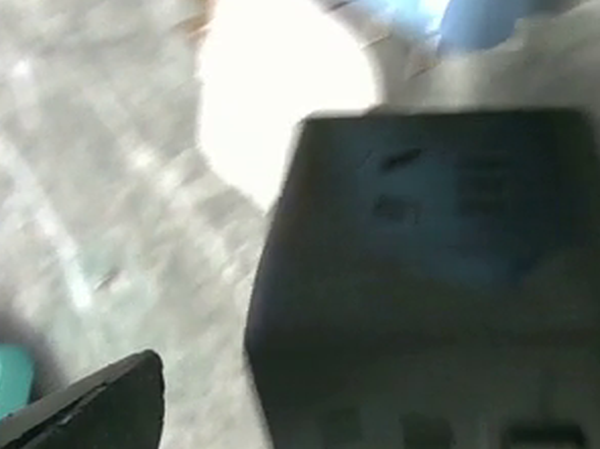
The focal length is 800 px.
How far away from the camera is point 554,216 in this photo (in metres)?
0.124

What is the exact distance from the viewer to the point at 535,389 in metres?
0.112

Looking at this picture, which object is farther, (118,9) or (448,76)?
(118,9)

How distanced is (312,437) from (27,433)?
0.143 feet

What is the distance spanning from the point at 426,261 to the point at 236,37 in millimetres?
105

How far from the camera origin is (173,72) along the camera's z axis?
26.2 cm

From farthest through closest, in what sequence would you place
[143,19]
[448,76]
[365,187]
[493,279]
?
1. [143,19]
2. [448,76]
3. [365,187]
4. [493,279]

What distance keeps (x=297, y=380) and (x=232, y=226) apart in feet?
0.529

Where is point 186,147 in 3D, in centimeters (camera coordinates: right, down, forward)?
(-3.7, -2.6, 27.8)

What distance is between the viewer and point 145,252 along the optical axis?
1.112 feet

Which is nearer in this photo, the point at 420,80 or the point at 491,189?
the point at 491,189

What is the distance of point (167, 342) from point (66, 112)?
0.107 meters

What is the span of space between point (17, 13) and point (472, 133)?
0.754 ft

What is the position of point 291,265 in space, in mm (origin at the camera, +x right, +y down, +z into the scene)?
(-1, 7, 127)

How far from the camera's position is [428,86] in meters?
0.188

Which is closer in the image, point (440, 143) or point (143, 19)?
point (440, 143)

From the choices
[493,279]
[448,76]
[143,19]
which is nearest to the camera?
[493,279]

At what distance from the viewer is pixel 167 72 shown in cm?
26.4

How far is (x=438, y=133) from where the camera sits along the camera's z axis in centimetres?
14.7

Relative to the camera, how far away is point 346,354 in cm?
11.6

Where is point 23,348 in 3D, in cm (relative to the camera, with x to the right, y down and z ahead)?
(-17.3, 7.9, 52.7)

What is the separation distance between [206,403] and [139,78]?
0.513ft

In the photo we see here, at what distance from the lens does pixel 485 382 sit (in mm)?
114
